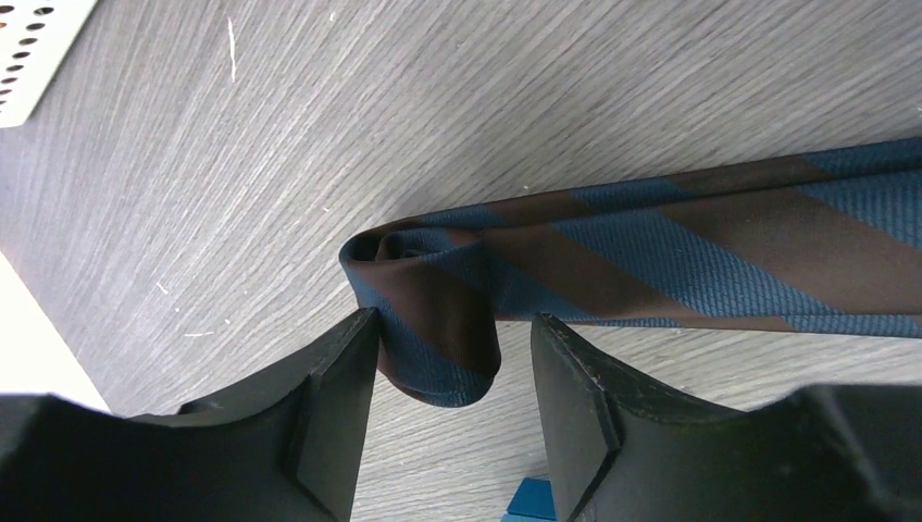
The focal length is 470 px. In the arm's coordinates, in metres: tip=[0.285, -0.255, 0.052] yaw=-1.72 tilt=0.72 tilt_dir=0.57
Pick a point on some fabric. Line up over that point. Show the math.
Fabric: pixel (773, 244)
Where the gripper would land: (451, 319)
Offset right in the picture ≈ 0.082 m
Offset up in the picture ≈ 0.034 m
Picture right, in the arm's axes = (cos(yaw), sin(yaw)) = (cos(-1.72), sin(-1.72)) = (-0.149, -0.989)
Picture up, in the arm's axes = (-sin(yaw), cos(yaw)) = (0.989, -0.149)
Move = offset right × picture right + offset up × picture up = 0.082 × (-0.149, -0.989) + 0.034 × (0.989, -0.149) = (0.021, -0.086) m
Target = tip + move = (0.285, -0.255) + (0.021, -0.086) = (0.306, -0.341) m
Length of the move = √(0.021² + (-0.086)²) = 0.089 m
Lined up before the move (within 0.02 m)? 0.089 ≥ 0.02, so no
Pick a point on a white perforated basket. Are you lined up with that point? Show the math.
White perforated basket: pixel (29, 57)
Where the gripper would land: (451, 319)
Offset right in the picture ≈ -0.272 m
Offset up in the picture ≈ 0.083 m
Picture right, in the arm's axes = (cos(yaw), sin(yaw)) = (cos(-1.72), sin(-1.72)) = (-0.149, -0.989)
Picture up, in the arm's axes = (-sin(yaw), cos(yaw)) = (0.989, -0.149)
Move = offset right × picture right + offset up × picture up = -0.272 × (-0.149, -0.989) + 0.083 × (0.989, -0.149) = (0.123, 0.257) m
Target = tip + move = (0.285, -0.255) + (0.123, 0.257) = (0.408, 0.002) m
Length of the move = √(0.123² + 0.257²) = 0.285 m
Lined up (within 0.02 m)? 0.285 ≥ 0.02, so no
